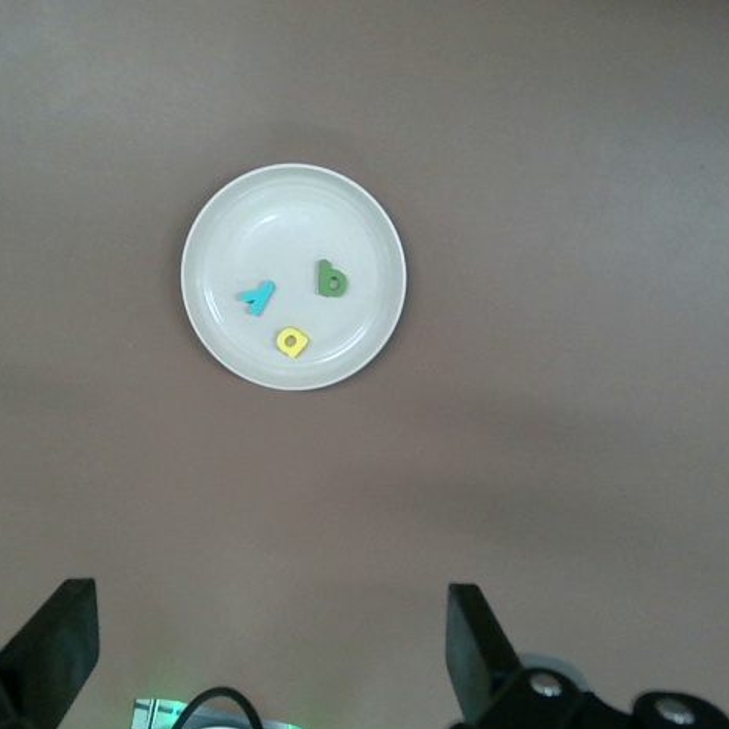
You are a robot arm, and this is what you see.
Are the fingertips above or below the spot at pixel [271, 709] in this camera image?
above

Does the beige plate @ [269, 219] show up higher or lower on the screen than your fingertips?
higher

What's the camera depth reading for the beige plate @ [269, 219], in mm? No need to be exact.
539

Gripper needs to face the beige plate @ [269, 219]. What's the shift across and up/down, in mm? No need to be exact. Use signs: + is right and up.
[-29, +156]

